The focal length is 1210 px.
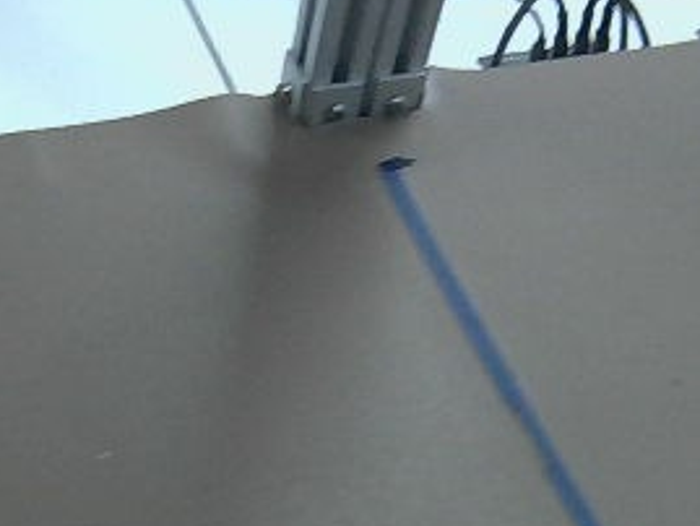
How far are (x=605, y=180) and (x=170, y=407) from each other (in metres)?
0.247

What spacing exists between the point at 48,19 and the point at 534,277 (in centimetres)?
38.2

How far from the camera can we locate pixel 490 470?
1.519 ft

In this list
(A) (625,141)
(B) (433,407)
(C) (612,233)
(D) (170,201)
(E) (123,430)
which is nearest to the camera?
(E) (123,430)

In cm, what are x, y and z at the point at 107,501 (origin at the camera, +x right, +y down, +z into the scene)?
(-8.7, 8.5, 42.4)

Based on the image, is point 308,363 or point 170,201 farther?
point 170,201

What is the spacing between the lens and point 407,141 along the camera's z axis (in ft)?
1.907

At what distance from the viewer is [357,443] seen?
46.0 centimetres

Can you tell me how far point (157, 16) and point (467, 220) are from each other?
31.7cm

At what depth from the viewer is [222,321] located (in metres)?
0.489

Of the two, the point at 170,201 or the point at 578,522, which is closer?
the point at 578,522

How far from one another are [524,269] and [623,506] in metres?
0.121

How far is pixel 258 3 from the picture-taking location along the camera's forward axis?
80.4 centimetres

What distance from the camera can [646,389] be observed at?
505mm

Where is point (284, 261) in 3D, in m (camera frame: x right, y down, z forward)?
(-0.028, 0.000, 0.517)

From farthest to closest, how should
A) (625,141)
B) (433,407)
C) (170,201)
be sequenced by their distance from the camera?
(625,141), (170,201), (433,407)

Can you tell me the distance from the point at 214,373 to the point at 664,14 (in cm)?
52.1

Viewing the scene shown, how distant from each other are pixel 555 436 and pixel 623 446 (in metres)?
0.028

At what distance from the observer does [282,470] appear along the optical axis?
0.446m

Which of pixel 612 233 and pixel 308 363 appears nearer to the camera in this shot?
pixel 308 363

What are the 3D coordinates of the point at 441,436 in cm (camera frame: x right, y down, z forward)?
(3.5, 6.7, 46.9)

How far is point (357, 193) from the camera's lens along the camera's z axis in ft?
1.812

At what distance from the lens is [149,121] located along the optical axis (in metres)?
0.560
